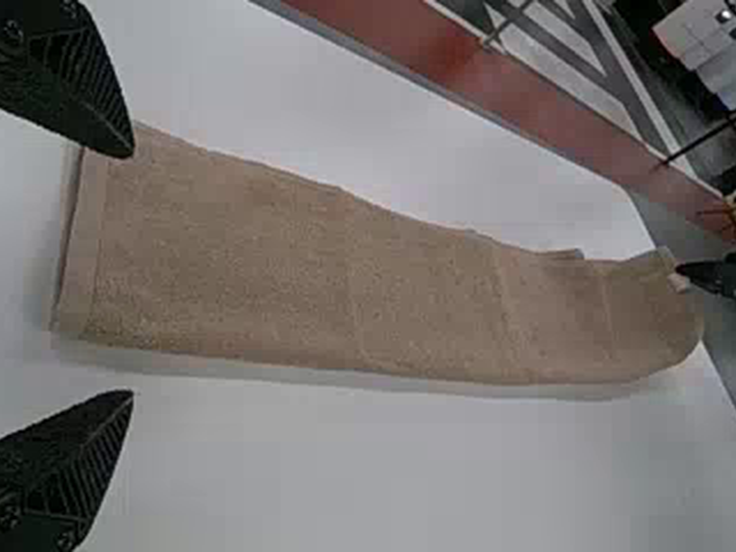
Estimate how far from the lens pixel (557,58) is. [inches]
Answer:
~178.1 in
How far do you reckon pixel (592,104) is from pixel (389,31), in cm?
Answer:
~264.9 cm
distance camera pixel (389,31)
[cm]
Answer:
~265.5 cm
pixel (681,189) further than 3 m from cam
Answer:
yep
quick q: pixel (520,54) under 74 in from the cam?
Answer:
nope
